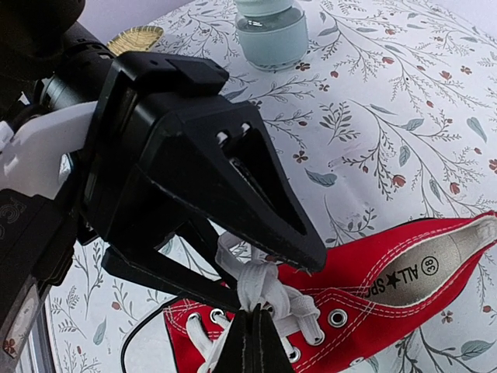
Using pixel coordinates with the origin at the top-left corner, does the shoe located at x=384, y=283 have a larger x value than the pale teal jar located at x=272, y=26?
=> yes
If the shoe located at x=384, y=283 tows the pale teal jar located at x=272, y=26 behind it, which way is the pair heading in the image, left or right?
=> right
